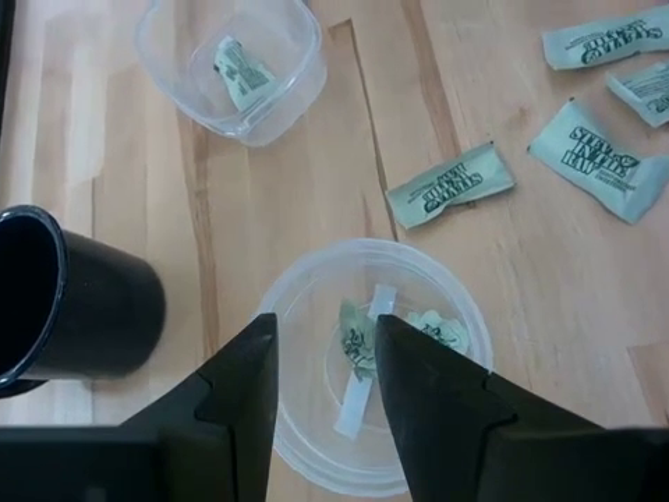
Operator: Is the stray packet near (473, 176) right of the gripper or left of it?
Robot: Right.
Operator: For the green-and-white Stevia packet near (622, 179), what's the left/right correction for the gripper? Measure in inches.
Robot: Right by 5.7 in.
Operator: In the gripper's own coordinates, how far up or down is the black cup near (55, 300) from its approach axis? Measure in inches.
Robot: Down by 1.7 in.
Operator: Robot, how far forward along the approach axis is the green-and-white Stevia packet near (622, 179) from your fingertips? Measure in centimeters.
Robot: Around 11.1 cm.
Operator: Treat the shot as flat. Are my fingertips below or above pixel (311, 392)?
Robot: Above.
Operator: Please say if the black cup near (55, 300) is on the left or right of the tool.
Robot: Left.
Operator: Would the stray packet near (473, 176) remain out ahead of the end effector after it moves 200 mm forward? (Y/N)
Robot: N.
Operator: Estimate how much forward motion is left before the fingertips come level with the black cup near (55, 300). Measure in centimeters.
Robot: Around 10.6 cm.
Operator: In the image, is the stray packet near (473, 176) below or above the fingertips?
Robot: Above.
